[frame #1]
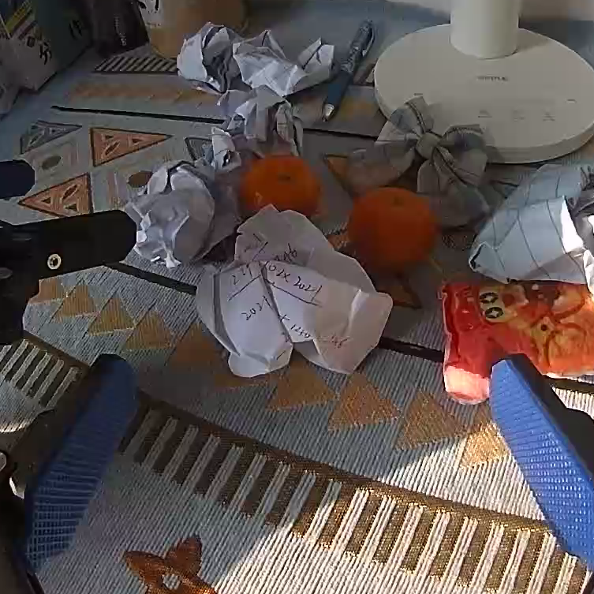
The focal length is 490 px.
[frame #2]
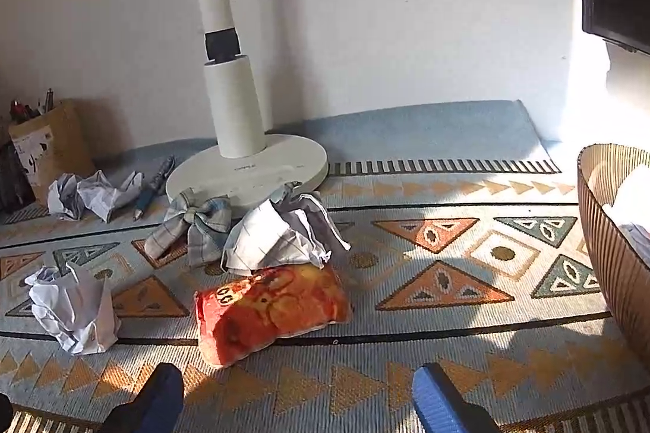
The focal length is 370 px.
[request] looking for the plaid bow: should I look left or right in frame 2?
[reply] left
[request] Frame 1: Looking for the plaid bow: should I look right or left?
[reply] right
